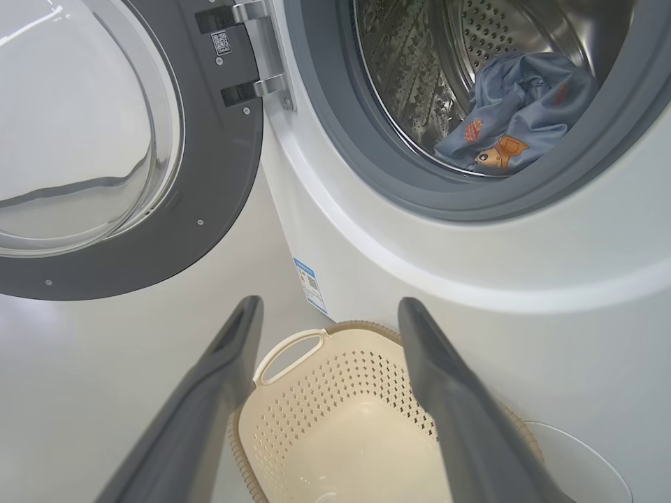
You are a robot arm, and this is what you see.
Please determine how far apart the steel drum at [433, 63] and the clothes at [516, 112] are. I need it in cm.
I get 35.5 cm.
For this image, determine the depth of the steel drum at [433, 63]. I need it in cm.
The camera is 64.0 cm from the steel drum at [433, 63].
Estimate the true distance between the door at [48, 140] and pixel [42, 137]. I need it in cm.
Straight line: 0.6 cm.
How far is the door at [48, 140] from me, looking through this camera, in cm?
It's about 35.1 cm away.
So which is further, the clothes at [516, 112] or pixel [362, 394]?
That would be pixel [362, 394].
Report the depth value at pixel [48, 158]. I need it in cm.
Maybe 35.8 cm.
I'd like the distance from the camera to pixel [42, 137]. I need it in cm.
Around 34.7 cm.
